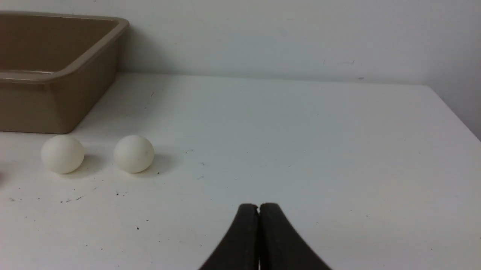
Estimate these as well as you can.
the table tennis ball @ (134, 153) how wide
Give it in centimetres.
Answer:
3.9 cm
